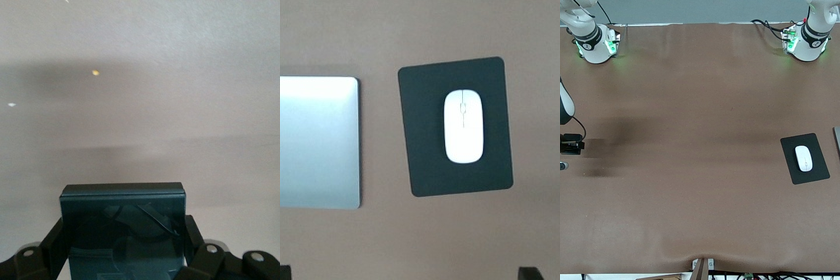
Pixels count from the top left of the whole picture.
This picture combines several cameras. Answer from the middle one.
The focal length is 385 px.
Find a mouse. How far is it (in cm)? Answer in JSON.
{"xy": [464, 125], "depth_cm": 58.1}
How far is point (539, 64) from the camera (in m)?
0.586
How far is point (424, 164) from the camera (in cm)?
61.7
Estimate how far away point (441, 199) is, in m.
0.625
